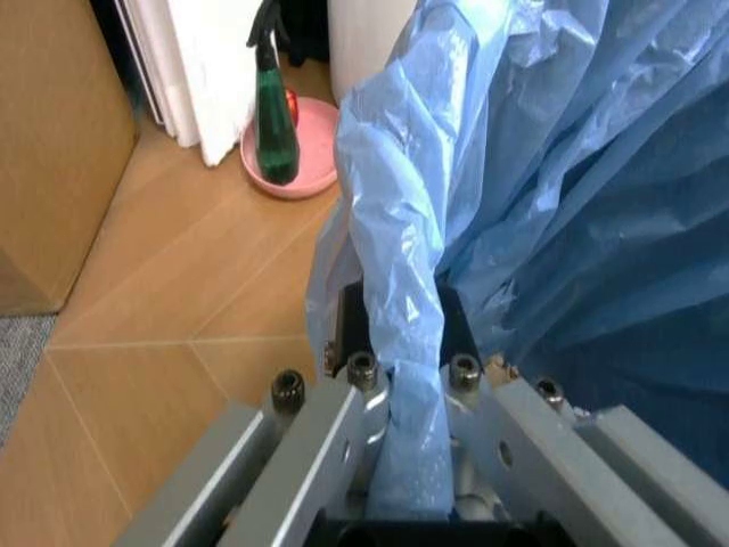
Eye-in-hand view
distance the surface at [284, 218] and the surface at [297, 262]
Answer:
7.9 cm.
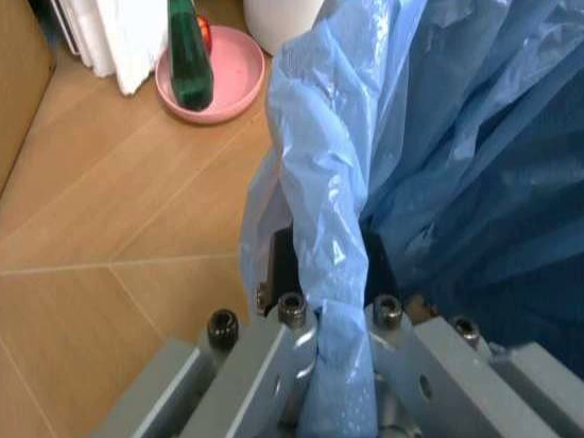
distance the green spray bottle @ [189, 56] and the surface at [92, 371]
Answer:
39.1 cm.
